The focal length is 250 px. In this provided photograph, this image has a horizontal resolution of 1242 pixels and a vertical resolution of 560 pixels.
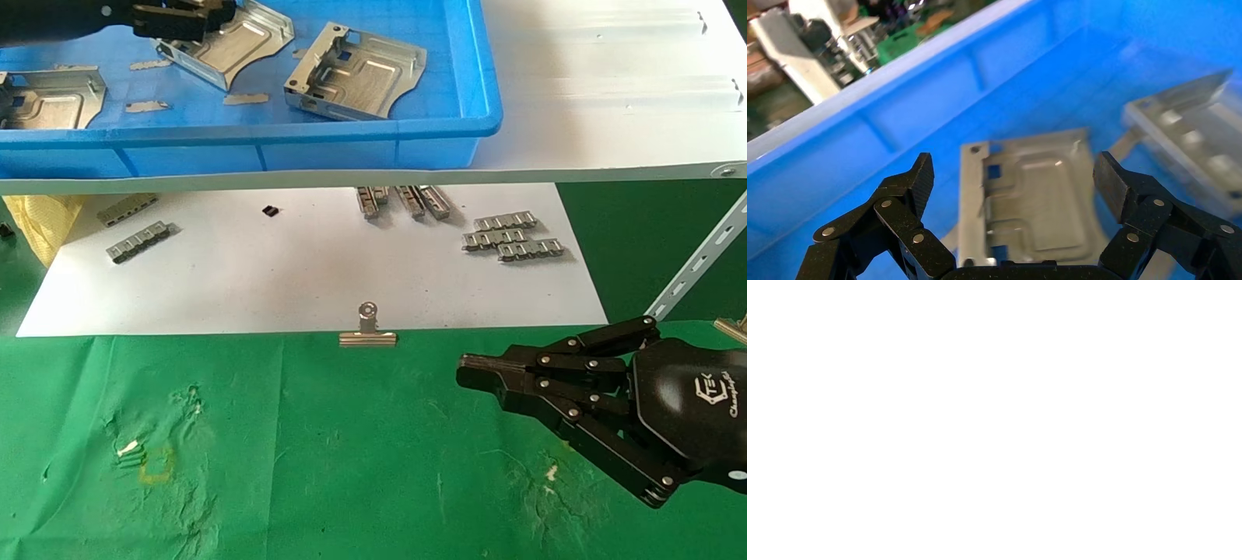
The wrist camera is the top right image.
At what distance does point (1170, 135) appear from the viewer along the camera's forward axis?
0.613 ft

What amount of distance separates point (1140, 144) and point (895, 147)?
8.57 inches

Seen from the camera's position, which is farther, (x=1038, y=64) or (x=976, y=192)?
(x=1038, y=64)

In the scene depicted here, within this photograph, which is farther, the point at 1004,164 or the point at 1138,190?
the point at 1004,164

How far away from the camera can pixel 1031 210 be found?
0.188 meters

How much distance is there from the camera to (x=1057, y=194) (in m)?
0.192

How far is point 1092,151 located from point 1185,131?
67 mm

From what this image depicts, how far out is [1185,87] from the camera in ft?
0.727

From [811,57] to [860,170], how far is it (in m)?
2.072

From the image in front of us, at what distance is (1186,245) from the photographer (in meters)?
0.098

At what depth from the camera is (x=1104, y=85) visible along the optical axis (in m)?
0.261

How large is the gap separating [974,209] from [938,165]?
0.069m

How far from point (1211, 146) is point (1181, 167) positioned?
0.163 feet

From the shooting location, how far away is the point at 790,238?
0.212 m

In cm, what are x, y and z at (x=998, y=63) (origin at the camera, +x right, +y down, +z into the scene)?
(0.4, -8.5, 26.9)

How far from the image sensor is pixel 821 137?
19.5 centimetres

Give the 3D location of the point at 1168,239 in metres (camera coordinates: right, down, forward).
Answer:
(0.070, 0.039, 0.102)

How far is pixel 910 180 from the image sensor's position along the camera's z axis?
0.413ft

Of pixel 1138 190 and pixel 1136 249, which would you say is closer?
pixel 1136 249

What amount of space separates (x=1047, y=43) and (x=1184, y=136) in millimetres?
181

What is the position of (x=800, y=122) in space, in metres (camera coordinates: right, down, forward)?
(-0.228, -0.024, 0.295)

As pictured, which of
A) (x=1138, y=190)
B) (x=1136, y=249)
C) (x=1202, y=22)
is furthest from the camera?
(x=1202, y=22)

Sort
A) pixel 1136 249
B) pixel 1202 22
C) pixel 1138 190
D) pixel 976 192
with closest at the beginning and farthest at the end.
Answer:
pixel 1136 249
pixel 1138 190
pixel 976 192
pixel 1202 22
